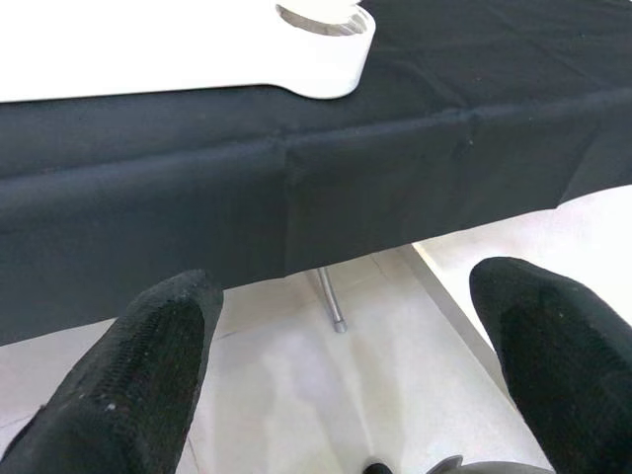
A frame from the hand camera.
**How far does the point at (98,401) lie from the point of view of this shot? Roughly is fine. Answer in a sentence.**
Looking through the camera, the point at (98,401) is about 0.06 m away.

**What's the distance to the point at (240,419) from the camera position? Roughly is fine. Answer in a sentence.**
The point at (240,419) is at a depth of 0.84 m.

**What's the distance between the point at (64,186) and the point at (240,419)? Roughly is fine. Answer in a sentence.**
As the crow flies, the point at (64,186) to the point at (240,419) is 0.75 m.

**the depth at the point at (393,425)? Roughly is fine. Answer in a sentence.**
The picture puts the point at (393,425) at a depth of 0.88 m.

